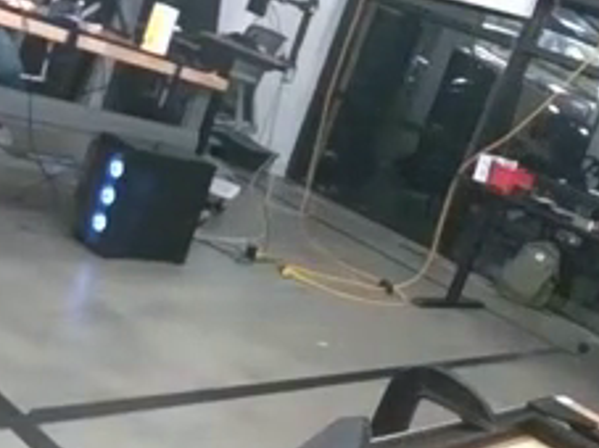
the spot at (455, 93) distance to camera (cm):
542
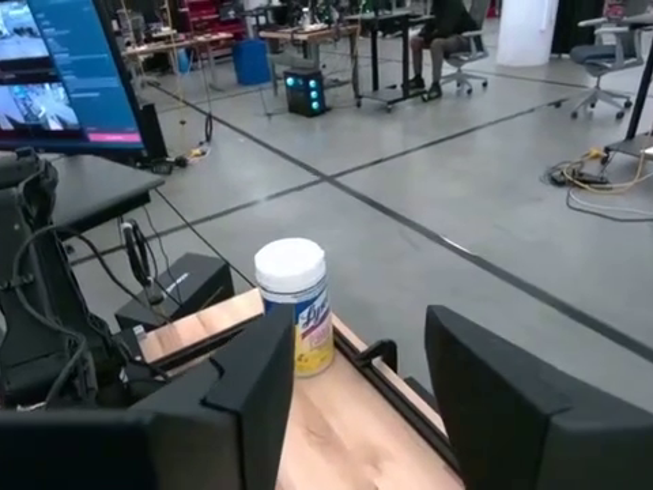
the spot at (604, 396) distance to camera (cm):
6
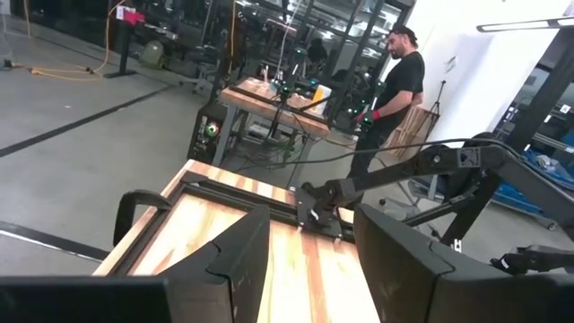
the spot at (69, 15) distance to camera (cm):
415
